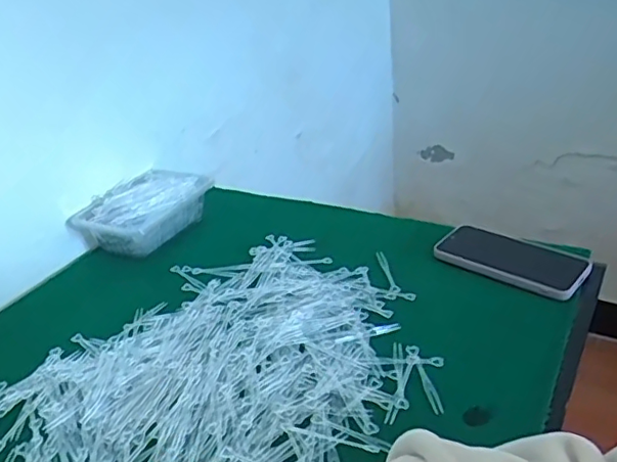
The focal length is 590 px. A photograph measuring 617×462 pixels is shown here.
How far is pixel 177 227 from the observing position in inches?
31.20

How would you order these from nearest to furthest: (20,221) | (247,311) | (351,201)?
(247,311)
(20,221)
(351,201)

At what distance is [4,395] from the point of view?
1.833ft

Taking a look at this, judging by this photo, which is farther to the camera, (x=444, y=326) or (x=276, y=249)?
(x=276, y=249)

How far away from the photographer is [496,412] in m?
0.503

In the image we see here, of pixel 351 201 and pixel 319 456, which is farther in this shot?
pixel 351 201

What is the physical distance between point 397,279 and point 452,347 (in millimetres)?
124

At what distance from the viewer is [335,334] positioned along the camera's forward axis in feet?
1.941

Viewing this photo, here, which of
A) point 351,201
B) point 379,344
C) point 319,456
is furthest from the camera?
point 351,201

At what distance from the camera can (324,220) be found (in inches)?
30.94

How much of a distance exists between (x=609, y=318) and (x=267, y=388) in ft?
4.256

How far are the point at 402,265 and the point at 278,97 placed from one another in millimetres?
753

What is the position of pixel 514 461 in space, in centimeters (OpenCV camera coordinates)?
(12.8, 14.4, 37.4)

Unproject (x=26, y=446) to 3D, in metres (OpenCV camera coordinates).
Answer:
(-0.247, 0.189, 0.502)

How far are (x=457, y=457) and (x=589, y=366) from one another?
1367 millimetres

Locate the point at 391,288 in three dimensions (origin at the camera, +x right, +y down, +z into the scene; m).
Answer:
(0.092, 0.064, 0.656)

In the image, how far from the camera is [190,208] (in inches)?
31.42

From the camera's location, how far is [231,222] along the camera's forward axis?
826 millimetres

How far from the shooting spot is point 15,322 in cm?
78.0

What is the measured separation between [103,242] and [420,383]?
45.7cm

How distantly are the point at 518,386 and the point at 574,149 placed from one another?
1.001 m

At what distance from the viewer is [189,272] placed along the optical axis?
2.388 feet

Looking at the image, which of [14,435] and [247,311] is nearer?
[14,435]
